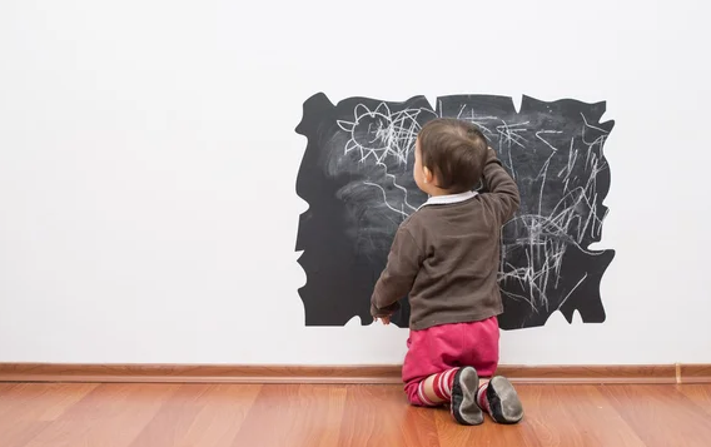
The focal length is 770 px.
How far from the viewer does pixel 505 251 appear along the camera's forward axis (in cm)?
203

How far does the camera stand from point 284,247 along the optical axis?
6.72 feet

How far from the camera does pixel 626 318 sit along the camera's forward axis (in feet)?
6.74

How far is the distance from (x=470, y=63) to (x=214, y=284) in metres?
0.89

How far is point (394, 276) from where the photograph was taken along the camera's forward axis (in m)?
1.88

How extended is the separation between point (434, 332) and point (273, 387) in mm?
479

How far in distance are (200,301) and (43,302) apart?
0.44m

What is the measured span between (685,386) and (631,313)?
237mm

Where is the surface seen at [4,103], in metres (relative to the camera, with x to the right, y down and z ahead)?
(-0.93, -0.32, 2.04)

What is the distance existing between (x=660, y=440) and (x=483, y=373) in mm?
430

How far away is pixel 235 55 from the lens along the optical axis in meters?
1.99

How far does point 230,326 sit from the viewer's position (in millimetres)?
2083

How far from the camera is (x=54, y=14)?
200 centimetres

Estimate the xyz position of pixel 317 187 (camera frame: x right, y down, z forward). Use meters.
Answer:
(-0.10, -0.10, 2.03)

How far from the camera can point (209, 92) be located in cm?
200

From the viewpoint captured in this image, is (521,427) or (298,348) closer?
(521,427)

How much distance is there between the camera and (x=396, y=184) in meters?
2.02

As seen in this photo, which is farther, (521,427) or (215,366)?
(215,366)

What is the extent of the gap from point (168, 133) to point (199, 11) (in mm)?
323

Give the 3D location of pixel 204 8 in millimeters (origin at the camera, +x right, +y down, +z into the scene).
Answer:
(-387, -552, 1974)
